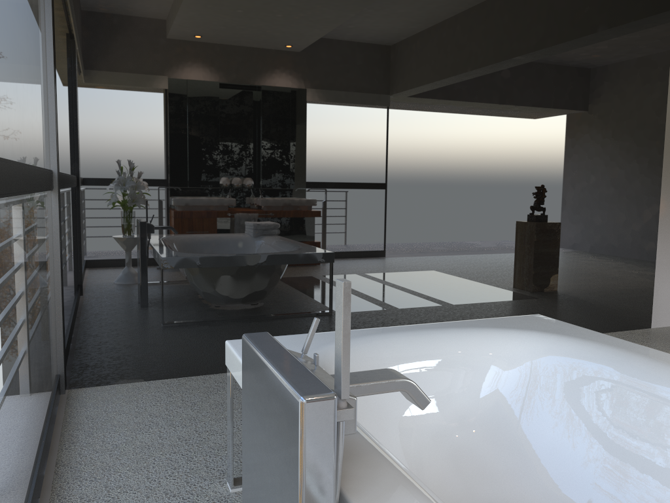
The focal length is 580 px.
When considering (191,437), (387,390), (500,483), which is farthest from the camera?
(191,437)

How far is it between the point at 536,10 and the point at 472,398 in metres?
2.73

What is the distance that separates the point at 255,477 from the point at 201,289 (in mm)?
2038

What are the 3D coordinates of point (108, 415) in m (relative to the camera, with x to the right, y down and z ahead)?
(-1.01, 0.75, 2.58)

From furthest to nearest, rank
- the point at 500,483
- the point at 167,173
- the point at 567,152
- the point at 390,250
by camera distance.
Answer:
the point at 567,152 → the point at 390,250 → the point at 167,173 → the point at 500,483

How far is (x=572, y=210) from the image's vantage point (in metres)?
3.97

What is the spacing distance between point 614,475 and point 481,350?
570 mm

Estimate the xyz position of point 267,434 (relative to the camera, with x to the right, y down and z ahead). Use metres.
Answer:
(-0.12, 0.34, 1.04)

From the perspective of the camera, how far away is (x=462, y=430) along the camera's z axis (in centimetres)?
202

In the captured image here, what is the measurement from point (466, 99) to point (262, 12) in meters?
1.34

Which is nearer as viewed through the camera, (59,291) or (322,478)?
(322,478)

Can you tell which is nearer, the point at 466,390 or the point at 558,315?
the point at 466,390

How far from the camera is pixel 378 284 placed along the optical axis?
347 cm

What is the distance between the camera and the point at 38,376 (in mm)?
3225

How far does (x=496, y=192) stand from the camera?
12.2ft

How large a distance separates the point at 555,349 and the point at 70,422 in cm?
201

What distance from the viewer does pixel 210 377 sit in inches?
122

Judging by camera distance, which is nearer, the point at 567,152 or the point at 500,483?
the point at 500,483

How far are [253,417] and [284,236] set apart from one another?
83.6 inches

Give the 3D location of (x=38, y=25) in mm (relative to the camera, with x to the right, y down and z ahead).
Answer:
(-1942, -1440, 3805)

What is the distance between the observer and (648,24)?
4051 mm

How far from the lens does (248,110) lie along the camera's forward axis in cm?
308

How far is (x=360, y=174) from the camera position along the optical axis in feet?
11.0
